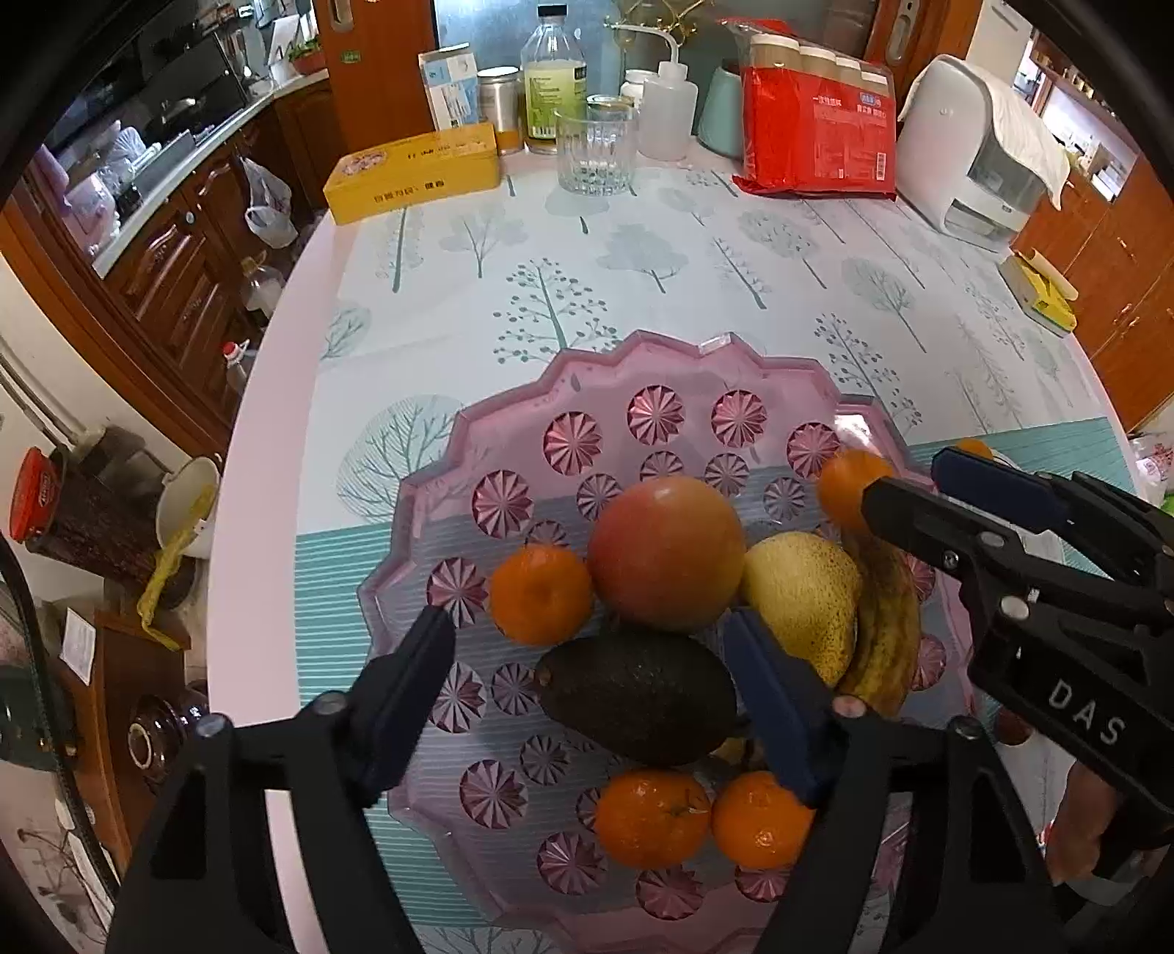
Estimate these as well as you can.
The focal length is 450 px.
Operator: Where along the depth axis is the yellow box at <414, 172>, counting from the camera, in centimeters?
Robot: 33.6 centimeters
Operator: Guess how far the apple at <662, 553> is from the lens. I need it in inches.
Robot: 6.4 inches
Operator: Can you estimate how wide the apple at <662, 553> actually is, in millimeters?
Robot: 63 millimeters
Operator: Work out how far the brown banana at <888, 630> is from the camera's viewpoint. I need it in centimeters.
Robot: 15.8 centimeters
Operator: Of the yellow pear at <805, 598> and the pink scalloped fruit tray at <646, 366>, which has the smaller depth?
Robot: the yellow pear
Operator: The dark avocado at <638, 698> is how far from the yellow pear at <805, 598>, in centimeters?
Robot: 7.3 centimeters
